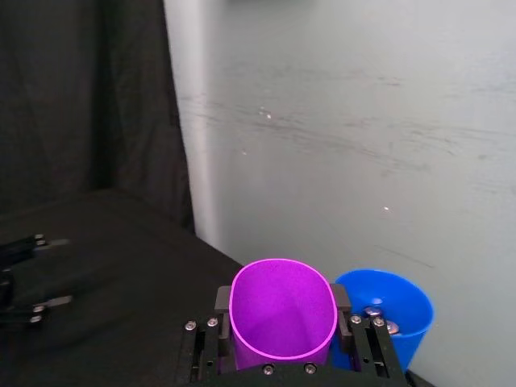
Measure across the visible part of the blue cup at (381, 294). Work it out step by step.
Real size ≈ 6.2 cm
Edges: (359, 269), (421, 340)
Size in pixels = √((421 − 359)² + (340 − 269)²) = 94 px
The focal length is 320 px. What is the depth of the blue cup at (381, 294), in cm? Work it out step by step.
Depth = focal length × real size ÷ size in pixels = 320 × 6.2 ÷ 94 = 21.1 cm
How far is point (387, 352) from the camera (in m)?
0.124
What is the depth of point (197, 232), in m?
1.178
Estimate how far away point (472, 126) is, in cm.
49.8
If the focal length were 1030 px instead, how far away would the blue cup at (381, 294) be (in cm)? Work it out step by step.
Depth = focal length × real size ÷ size in pixels = 1030 × 6.2 ÷ 94 = 67.9 cm
